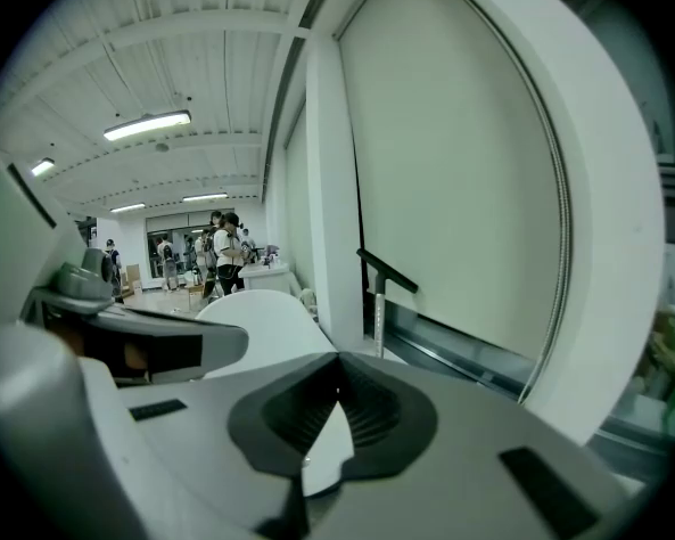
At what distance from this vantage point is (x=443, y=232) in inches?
18.11

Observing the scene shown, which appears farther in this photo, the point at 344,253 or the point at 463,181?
the point at 344,253

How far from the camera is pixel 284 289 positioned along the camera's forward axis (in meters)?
1.781

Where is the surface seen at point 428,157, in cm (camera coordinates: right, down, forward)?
(28.8, -35.5, 44.4)

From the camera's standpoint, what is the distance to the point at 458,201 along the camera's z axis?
395 millimetres

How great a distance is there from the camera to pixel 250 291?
126.0 cm

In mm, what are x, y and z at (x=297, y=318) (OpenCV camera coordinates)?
(-267, 325, 1113)

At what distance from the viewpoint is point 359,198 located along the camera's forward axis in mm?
855

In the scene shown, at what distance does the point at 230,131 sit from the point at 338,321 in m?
3.166

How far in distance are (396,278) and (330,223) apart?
1.371ft

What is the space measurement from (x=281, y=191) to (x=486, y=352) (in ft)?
9.261

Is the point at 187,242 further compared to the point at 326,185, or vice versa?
the point at 187,242

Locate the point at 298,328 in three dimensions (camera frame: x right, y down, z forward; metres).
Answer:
(-0.252, 0.383, 1.075)

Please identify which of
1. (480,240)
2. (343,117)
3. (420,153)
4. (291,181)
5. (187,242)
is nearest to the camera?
(480,240)

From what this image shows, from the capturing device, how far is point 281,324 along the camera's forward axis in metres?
1.153

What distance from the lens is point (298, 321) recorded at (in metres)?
1.092

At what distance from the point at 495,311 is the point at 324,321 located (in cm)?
80.8

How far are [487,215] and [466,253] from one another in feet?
0.382

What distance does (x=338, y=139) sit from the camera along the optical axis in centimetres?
77.4

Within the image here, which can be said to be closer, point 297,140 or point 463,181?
point 463,181

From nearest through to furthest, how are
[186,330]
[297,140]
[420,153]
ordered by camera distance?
1. [186,330]
2. [420,153]
3. [297,140]

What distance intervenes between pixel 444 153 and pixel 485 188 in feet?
0.552

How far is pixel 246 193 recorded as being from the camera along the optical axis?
4096 mm
